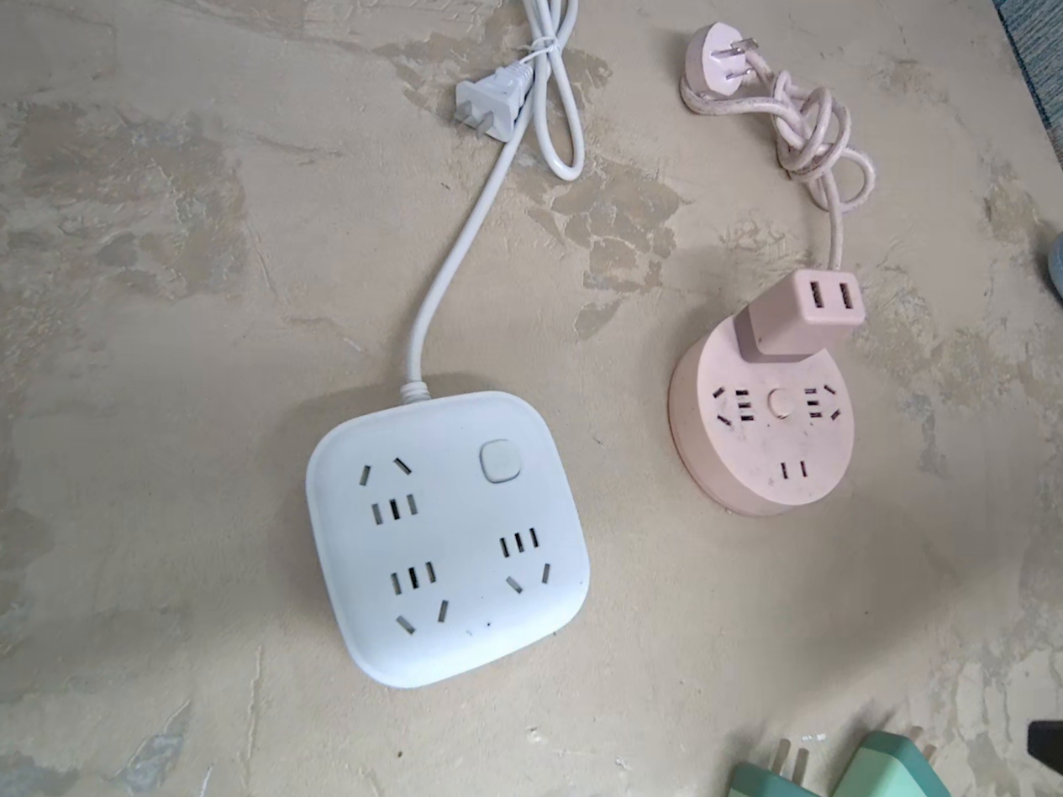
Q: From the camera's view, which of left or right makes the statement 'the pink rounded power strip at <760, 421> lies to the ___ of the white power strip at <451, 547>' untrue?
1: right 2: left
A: 2
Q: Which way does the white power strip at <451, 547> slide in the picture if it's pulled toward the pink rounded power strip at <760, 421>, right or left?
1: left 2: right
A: 2
